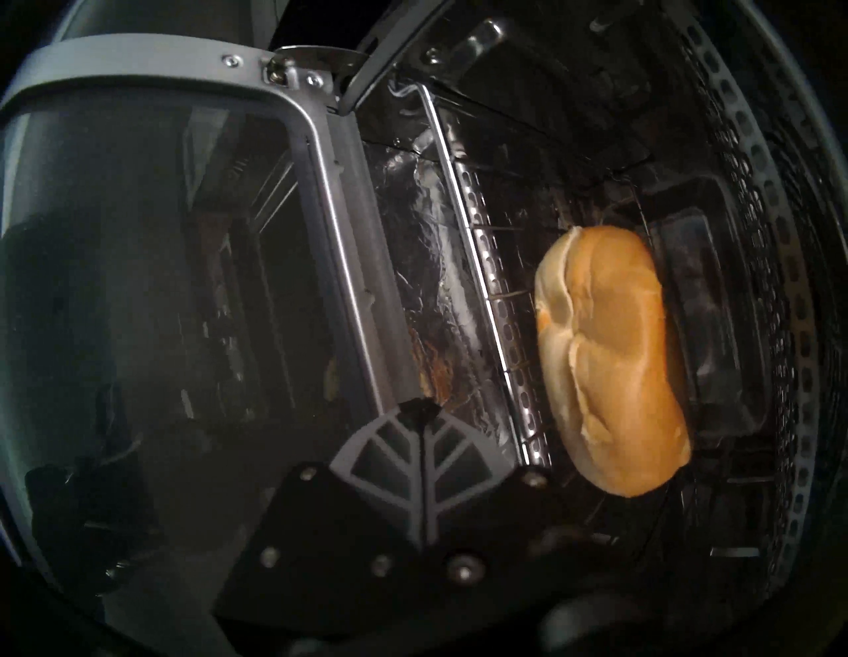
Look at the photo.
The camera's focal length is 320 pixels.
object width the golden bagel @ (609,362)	0.039m
